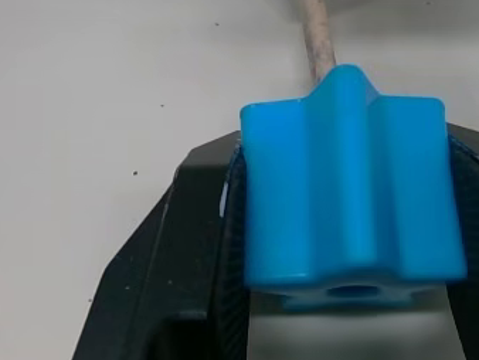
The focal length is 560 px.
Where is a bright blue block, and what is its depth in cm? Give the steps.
Pixel: (353, 192)
Edge pixels: (344, 64), (356, 282)
Size in the image = √((356 - 344)² + (282 - 64)²) = 218 px
Real size ≈ 3.0 cm
Distance from the camera = focal length × real size / size in the image = 560 × 3.0 / 218 = 7.7 cm
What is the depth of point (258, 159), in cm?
8.3
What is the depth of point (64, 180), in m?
0.10
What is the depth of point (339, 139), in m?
0.08
